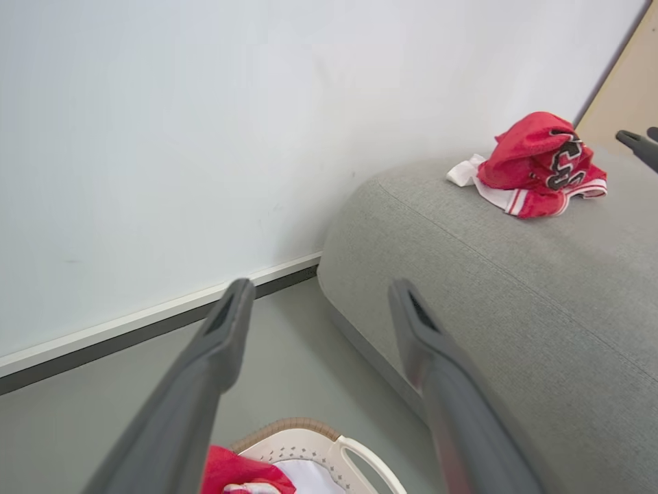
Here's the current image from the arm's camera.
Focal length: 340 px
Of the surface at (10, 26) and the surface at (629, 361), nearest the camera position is the surface at (10, 26).
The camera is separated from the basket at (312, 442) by 379 mm.
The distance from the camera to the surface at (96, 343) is 495 mm.
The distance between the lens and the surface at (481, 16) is 664 mm.
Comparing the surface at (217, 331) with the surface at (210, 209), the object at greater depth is the surface at (210, 209).
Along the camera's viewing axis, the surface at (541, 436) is 365 mm out.
